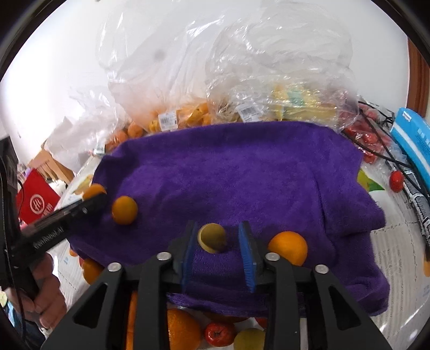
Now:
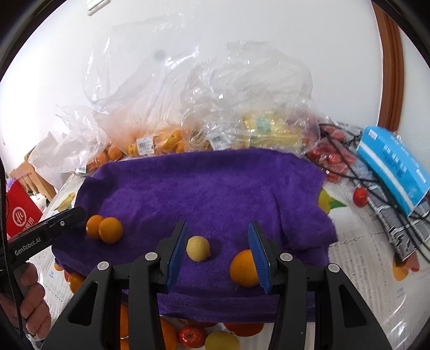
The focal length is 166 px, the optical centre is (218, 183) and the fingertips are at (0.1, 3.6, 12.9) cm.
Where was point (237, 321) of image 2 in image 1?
[264, 316]
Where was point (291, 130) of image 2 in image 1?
[329, 102]
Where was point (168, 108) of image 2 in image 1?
[191, 80]
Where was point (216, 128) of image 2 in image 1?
[247, 99]
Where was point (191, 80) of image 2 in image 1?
[218, 46]
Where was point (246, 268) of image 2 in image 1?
[282, 251]
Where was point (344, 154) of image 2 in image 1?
[380, 133]
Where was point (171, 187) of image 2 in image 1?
[198, 162]
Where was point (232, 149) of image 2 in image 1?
[264, 121]
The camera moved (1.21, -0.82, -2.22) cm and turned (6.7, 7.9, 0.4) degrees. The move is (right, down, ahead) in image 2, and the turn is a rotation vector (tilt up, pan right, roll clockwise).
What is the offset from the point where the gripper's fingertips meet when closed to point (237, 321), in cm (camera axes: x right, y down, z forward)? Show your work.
Match in image 1: (264, 316)
Lens distortion: too large to triangulate
Estimated depth ≈ 10.1 cm
Right of the camera ≈ 1.6 cm
Down from the camera ≈ 11.4 cm
From the fingertips = (right, down, depth) − fingertips = (1.6, 11.4, 10.1) − (0.1, 3.6, 12.9) = (1.5, 7.8, -2.8) cm
Between the fingers? no
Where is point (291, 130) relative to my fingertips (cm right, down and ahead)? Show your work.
Match in image 1: (329, 102)
Lens distortion: too large to triangulate
Estimated depth ≈ 20.0 cm
Right of the camera ≈ 9.8 cm
Down from the camera ≈ -7.0 cm
From the fingertips = (right, down, depth) − fingertips = (9.8, -7.0, 20.0) − (0.1, 3.6, 12.9) = (9.7, -10.6, 7.1) cm
Between the fingers? no
